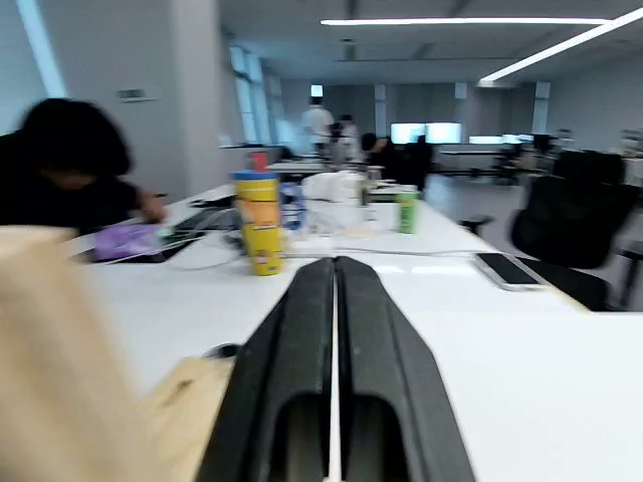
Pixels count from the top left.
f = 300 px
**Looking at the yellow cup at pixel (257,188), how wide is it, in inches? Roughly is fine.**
3 in

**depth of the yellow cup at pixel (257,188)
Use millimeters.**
565 mm

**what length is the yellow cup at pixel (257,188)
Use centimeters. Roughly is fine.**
20 cm

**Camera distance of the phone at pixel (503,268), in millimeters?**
609 mm

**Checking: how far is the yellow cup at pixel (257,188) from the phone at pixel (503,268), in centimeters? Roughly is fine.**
51 cm

